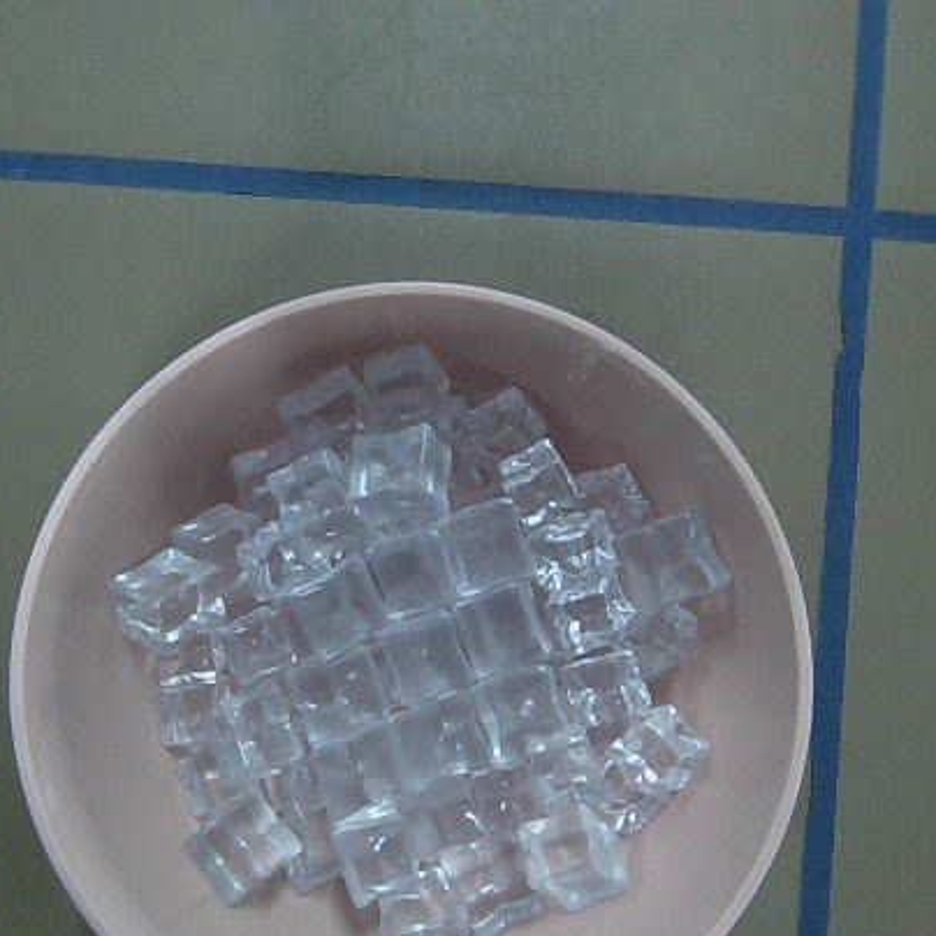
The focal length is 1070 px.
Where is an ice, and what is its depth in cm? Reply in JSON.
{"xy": [571, 851], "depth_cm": 31.4}
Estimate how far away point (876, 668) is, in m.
0.364
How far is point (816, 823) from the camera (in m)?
0.363
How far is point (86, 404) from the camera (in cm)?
37.0
